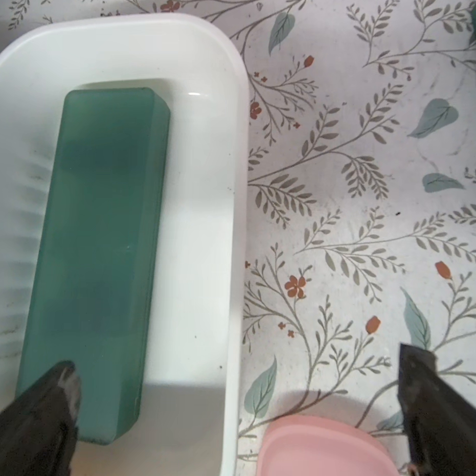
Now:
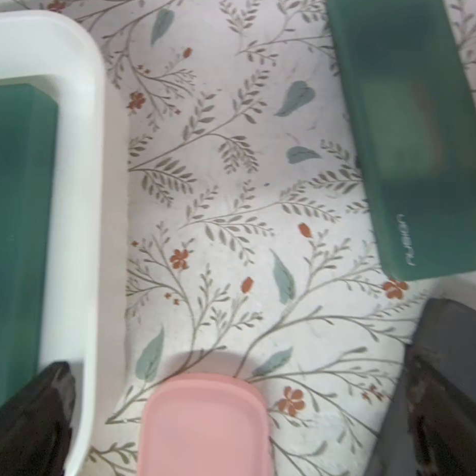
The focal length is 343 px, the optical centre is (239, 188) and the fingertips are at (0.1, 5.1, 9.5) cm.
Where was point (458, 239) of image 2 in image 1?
out of view
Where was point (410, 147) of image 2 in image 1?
out of view
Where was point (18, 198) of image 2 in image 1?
[135, 206]
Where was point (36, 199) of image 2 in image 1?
[150, 207]
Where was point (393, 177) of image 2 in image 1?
out of view
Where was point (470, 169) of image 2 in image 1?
out of view
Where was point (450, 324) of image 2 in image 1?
out of view
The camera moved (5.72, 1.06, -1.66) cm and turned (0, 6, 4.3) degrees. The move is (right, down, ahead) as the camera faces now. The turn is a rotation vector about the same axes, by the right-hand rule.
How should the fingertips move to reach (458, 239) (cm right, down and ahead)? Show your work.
Same point in image 1: out of view, so can't triangulate
Depth by eye ≈ 19.7 cm
Right of the camera ≈ 12.6 cm
Down from the camera ≈ 2.7 cm
From the fingertips = (right, down, depth) - fingertips = (12.6, 2.7, 19.7) - (0.1, 5.1, 9.5) = (12.5, -2.4, 10.2) cm
Would closing now pinch that exact spot? no
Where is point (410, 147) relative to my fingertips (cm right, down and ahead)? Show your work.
Same point in image 1: out of view, so can't triangulate
Depth by eye ≈ 21.3 cm
Right of the camera = (x - centre x) * depth / focal length = (410 - 239) * 21.3 / 343 = 10.6 cm
Down from the camera = (y - centre y) * depth / focal length = (147 - 188) * 21.3 / 343 = -2.5 cm
From the fingertips = (right, down, depth) - fingertips = (10.6, -2.5, 21.3) - (0.1, 5.1, 9.5) = (10.5, -7.6, 11.8) cm
Would closing now pinch that exact spot? no
